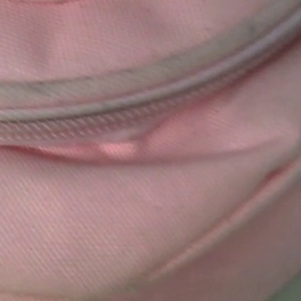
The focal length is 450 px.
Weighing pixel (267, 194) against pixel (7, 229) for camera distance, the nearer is pixel (7, 229).
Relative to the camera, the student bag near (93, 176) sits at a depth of 4.3 inches.
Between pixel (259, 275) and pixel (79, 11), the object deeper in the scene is pixel (259, 275).
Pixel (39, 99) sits 4.0 inches from the camera.
